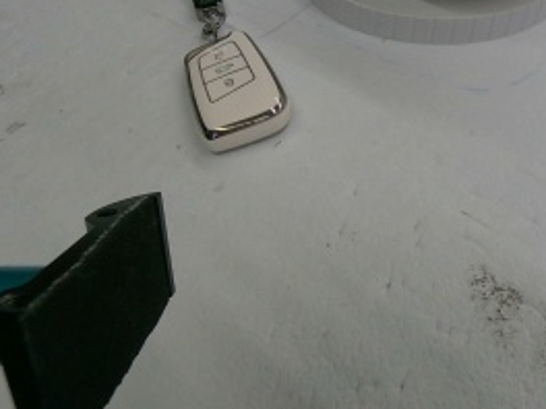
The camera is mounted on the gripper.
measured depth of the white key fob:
7.6 inches
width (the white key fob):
1.5 inches
